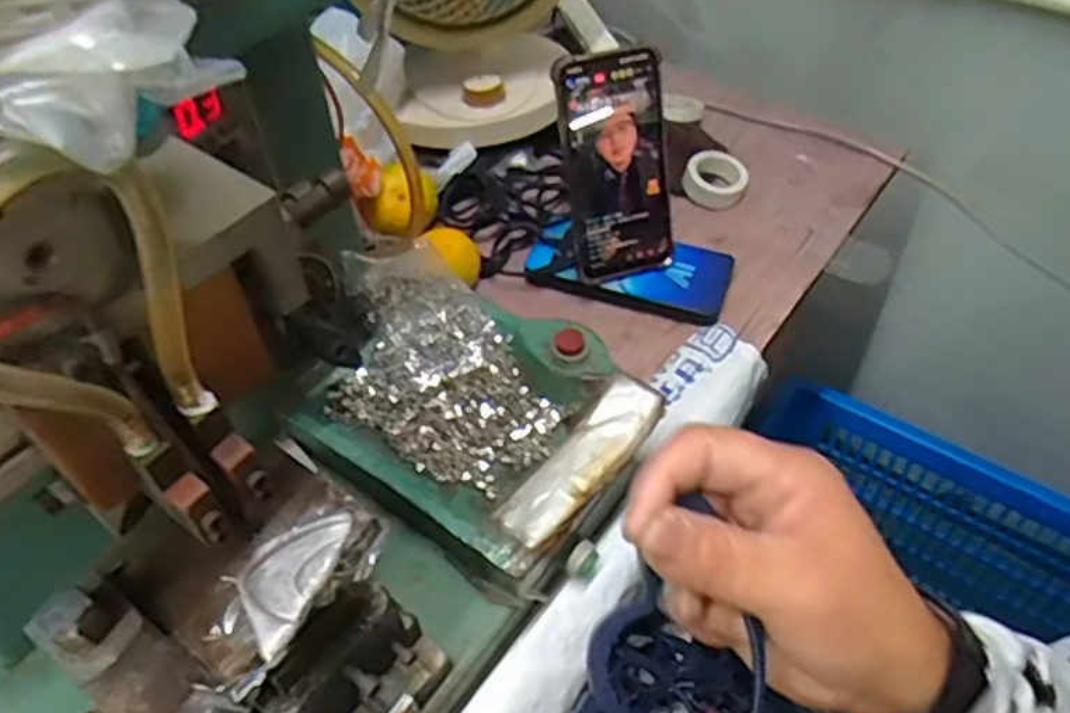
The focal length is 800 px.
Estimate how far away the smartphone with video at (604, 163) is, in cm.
59.5
